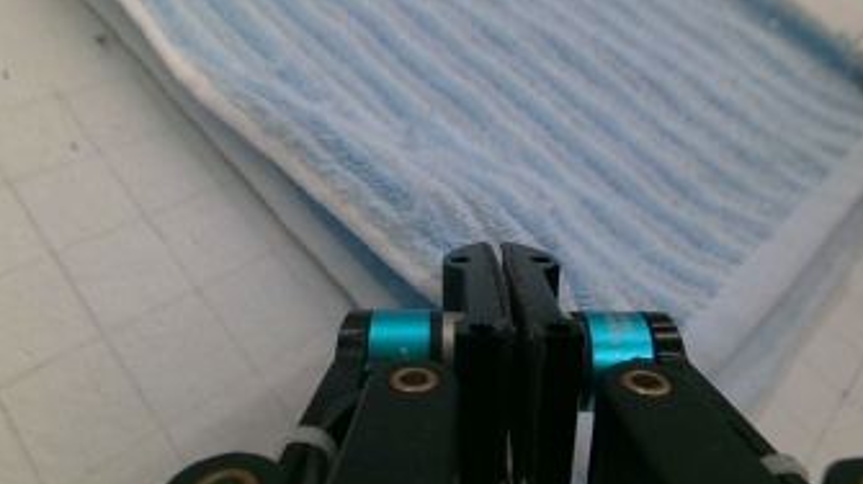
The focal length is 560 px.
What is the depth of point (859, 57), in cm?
24.7
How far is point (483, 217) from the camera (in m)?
0.148
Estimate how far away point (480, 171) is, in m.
0.166
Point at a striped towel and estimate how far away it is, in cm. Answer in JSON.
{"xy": [601, 109], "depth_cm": 19.7}
